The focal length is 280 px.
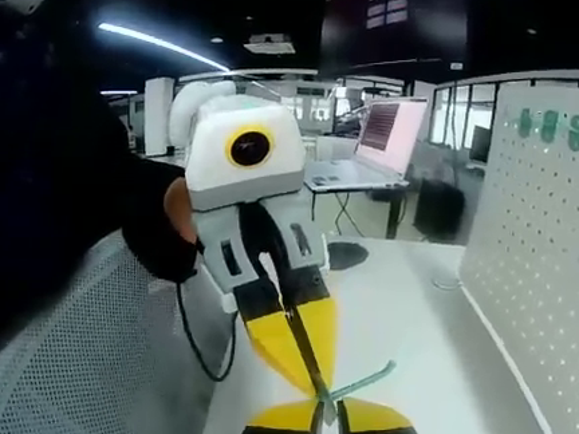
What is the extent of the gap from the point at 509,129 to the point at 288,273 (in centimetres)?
40.2

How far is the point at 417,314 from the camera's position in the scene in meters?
0.38

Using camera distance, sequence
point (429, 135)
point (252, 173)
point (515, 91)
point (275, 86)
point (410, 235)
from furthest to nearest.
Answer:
1. point (275, 86)
2. point (429, 135)
3. point (410, 235)
4. point (515, 91)
5. point (252, 173)

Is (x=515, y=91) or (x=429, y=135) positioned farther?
(x=429, y=135)

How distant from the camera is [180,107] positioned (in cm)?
16.2

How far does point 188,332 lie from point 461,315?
0.40 metres

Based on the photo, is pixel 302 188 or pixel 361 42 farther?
pixel 361 42

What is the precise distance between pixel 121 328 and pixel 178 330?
3.16 inches

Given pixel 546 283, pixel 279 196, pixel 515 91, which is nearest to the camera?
pixel 279 196

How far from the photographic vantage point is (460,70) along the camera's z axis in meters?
0.45

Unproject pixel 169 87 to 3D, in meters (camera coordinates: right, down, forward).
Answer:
(-2.597, -2.841, 5.265)

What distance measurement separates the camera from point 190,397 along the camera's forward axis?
0.794 ft

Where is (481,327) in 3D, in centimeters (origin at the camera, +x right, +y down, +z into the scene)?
(29.5, 16.1, 33.9)

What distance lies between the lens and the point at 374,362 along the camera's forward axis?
29.7cm

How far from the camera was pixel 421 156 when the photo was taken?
14.898ft

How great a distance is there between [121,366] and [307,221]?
0.21 meters

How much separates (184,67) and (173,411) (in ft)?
20.58

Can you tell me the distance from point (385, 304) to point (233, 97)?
36.9 centimetres

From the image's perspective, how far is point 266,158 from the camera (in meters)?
0.17

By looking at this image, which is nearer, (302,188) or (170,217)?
(302,188)

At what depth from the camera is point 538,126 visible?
0.25 metres

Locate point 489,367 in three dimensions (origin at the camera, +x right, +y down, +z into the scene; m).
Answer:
(0.260, 0.189, 0.263)

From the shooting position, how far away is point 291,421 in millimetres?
77
